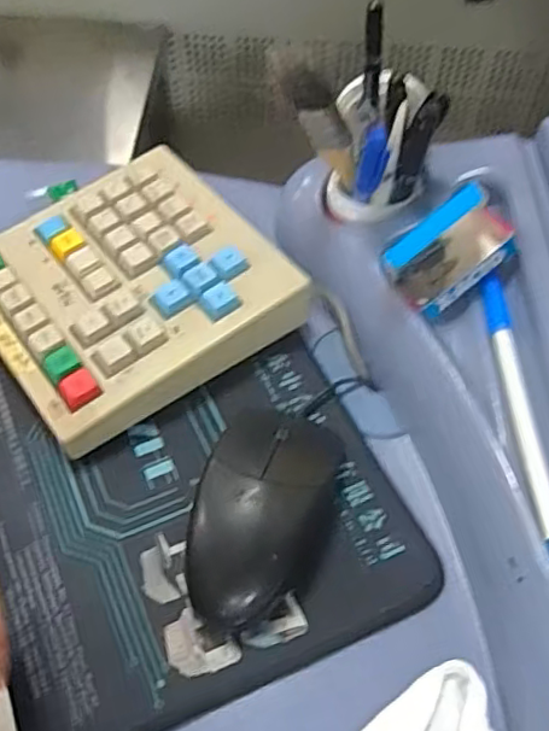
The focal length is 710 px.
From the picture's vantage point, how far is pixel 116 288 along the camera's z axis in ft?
1.306

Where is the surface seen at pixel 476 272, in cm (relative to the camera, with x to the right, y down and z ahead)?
(10.2, -4.7, 36.3)

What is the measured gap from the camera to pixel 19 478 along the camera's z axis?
36.1 cm

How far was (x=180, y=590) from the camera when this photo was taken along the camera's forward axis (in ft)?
1.062

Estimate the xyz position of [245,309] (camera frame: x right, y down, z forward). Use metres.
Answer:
(-0.016, -0.030, 0.381)

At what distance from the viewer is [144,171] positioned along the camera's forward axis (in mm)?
443

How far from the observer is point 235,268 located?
397 mm

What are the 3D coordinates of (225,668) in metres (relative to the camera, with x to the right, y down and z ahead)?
(-0.021, 0.132, 0.302)

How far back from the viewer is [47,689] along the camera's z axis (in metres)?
0.304

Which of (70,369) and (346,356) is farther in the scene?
(346,356)

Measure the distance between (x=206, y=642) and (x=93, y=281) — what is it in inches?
8.16

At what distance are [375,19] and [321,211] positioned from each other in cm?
11.1

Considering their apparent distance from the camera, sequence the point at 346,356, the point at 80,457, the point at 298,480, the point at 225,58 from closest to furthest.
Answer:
1. the point at 298,480
2. the point at 80,457
3. the point at 346,356
4. the point at 225,58

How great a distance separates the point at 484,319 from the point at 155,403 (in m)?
0.176

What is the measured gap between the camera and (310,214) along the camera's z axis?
448mm

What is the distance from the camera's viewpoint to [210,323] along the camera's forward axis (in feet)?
1.250

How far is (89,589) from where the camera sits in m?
0.325

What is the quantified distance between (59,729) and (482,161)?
1.172 feet

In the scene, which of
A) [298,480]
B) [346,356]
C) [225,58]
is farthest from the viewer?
[225,58]

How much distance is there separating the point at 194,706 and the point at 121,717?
3.1 centimetres

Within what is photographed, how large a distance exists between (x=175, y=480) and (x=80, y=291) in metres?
0.125

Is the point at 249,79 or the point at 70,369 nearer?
the point at 70,369

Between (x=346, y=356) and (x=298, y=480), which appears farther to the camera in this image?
(x=346, y=356)
